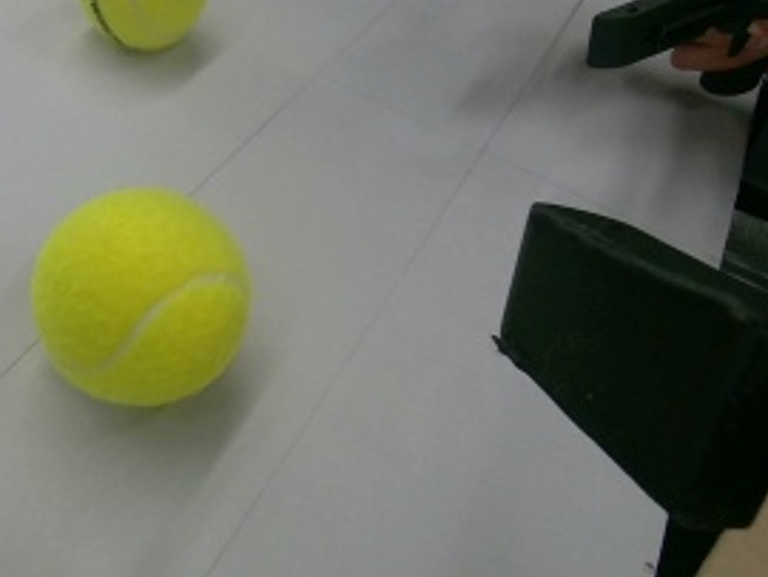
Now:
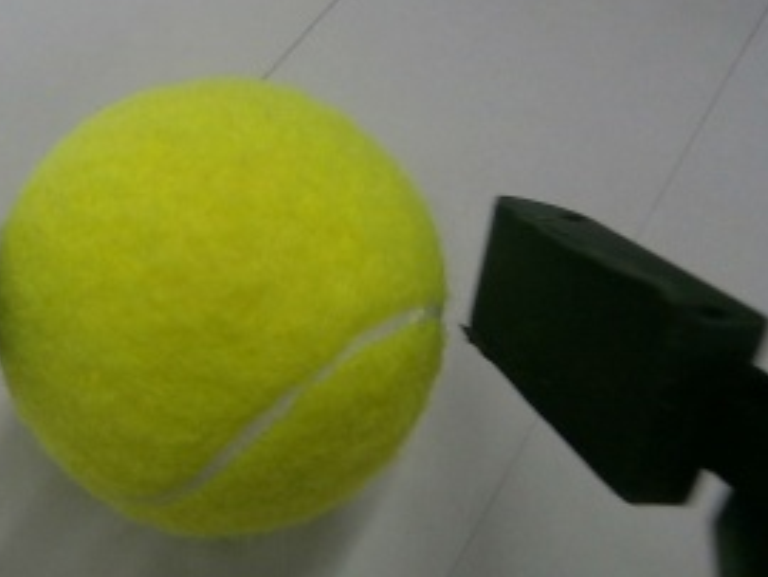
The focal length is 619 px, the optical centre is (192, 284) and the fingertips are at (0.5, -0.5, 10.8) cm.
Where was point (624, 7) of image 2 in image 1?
[389, 168]
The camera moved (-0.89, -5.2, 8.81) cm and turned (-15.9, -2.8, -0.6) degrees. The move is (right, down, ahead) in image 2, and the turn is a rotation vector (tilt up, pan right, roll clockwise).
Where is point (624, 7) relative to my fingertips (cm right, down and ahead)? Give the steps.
Same point in image 1: (389, 168)
Lens distortion: small
Without the rotation = (389, 168) rotated by (15.9, 2.8, 0.6) degrees = (447, -26)
Parallax in x = 447 - 624 = -177 px
Pixels from centre = 447 - 192 = 255 px
Depth = (focal length * move right - pixels from centre * move ahead) / parallax = (619 * (-0.89) - 255 * 8.81) / (-177) = (-550.91 - 2246.55) / (-177) = -2797.46 / (-177) = 15.8 cm
Right of the camera = (x - centre x) * depth / focal length = (624 - 192) * 15.8 / 619 = 11.0 cm
Down from the camera = (y - centre y) * depth / focal length = (7 - 284) * 15.8 / 619 = -7.1 cm
From the fingertips = (right, down, depth) - fingertips = (11.0, -7.1, 15.8) - (0.5, -0.5, 10.8) = (10.5, -6.6, 5.0) cm
Would closing now pinch that exact spot? no
